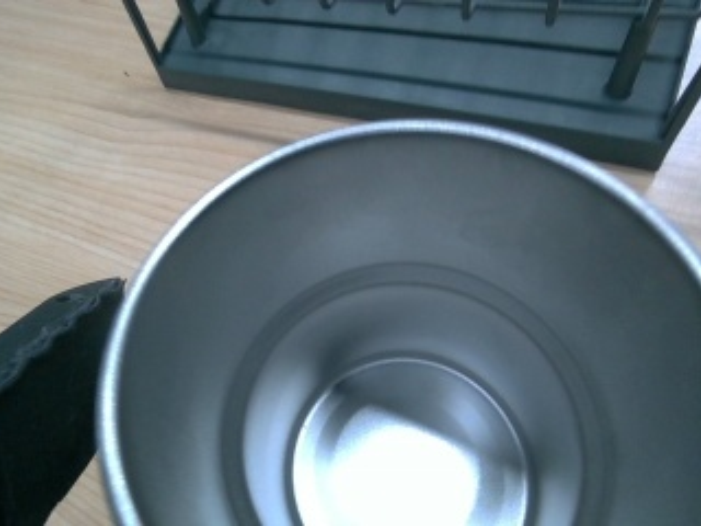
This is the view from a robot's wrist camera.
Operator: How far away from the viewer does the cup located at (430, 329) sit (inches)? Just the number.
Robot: 3.6
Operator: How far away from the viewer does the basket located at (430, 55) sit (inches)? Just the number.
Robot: 7.8
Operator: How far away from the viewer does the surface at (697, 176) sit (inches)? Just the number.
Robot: 6.8
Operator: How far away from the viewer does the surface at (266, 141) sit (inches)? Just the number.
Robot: 8.4
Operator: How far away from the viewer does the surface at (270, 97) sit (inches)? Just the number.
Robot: 8.7
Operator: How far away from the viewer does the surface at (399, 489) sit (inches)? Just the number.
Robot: 4.2
